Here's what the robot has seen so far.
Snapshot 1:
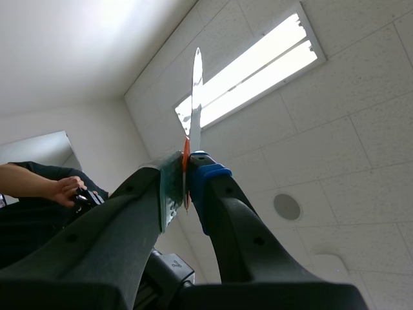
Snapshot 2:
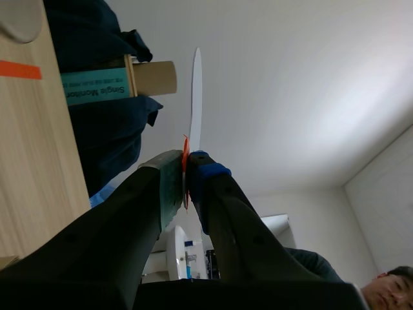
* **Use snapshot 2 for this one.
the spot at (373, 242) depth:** 7.2 ft.
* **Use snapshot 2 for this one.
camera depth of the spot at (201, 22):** 3.1 ft.
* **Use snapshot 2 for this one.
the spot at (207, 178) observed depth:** 0.3 ft.
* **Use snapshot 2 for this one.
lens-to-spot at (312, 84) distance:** 4.2 ft.
